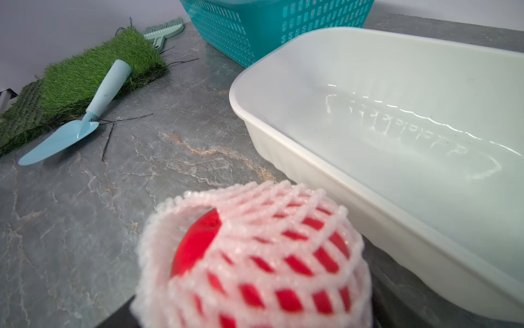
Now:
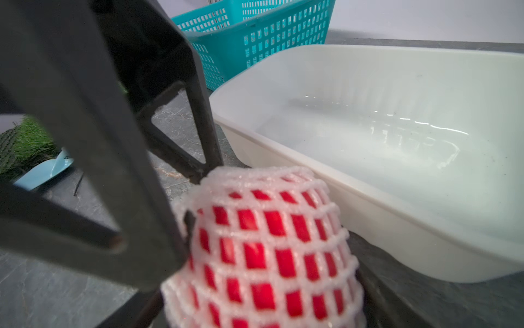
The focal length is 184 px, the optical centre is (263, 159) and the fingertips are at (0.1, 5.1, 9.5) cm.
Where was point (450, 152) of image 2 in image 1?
[487, 167]
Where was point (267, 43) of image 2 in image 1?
[306, 16]
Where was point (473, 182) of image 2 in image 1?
[511, 205]
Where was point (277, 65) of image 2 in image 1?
[307, 47]
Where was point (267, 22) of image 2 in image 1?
out of view
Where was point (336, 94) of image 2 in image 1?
[366, 89]
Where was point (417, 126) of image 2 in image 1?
[455, 134]
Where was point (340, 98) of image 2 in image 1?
[370, 92]
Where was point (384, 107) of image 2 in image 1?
[419, 110]
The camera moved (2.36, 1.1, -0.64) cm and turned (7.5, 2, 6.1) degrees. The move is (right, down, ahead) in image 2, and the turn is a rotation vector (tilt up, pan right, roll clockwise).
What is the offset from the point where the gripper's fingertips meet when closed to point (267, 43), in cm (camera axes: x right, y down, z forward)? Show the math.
Match in image 1: (306, 16)
Lens distortion: small, but non-square pixels can throw off triangulation
Estimated depth ~ 24.1 cm
Right of the camera ~ 0.5 cm
Down from the camera ~ -14.1 cm
Offset = (right, down, depth) - fingertips = (0.5, -14.1, 24.1) - (0.1, 5.1, 9.5) = (0.4, -19.2, 14.6) cm
Between the fingers? no
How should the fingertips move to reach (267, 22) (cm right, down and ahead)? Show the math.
Match in image 1: out of view, so can't triangulate
Estimated depth ~ 21.9 cm
Right of the camera ~ 0.5 cm
Down from the camera ~ -15.2 cm
Offset = (right, down, depth) - fingertips = (0.5, -15.2, 21.9) - (0.1, 5.1, 9.5) = (0.4, -20.3, 12.4) cm
Between the fingers? no
